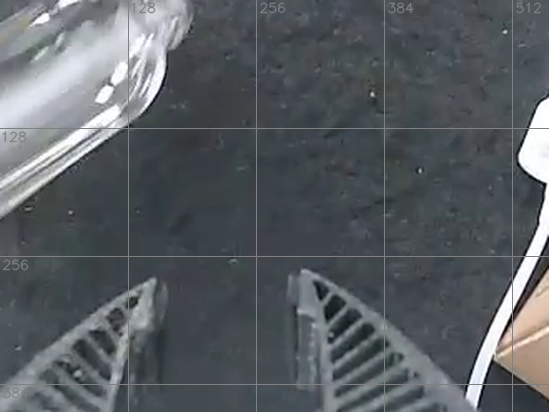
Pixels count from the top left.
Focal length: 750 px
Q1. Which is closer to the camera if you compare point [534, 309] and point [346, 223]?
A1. Point [534, 309].

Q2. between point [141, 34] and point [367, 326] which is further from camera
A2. Point [141, 34].

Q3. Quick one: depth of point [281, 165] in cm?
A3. 21.8 cm.

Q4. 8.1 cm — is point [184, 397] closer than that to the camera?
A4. Nope.

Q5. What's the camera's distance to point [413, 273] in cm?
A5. 20.7 cm.

